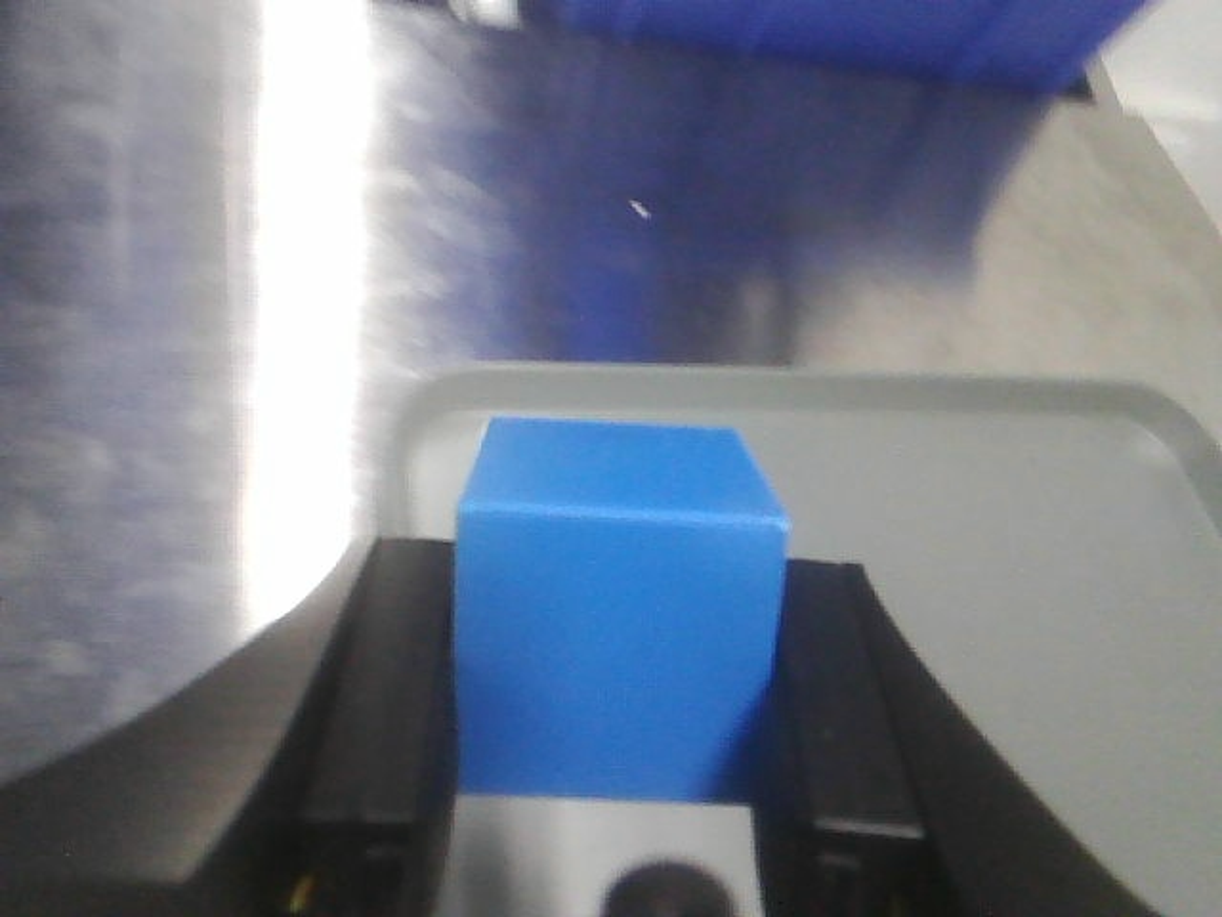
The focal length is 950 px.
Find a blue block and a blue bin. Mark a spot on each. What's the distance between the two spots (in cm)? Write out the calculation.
Blue block: at (621, 562), depth ≈ 9.6 cm
Blue bin: at (1037, 46), depth ≈ 52.9 cm
Offset in the image plane ≈ 32.7 cm
Depth offset = 52.9 - 9.6 = 43.3 cm
Straight-line distance = √(offset in the image plane² + depth offset²) = √(32.7² + 43.3²) = 54.3 cm
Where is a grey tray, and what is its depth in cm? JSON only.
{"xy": [1028, 524], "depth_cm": 35.9}
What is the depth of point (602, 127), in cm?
42.6
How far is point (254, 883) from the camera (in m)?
0.067
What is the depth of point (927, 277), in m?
0.433
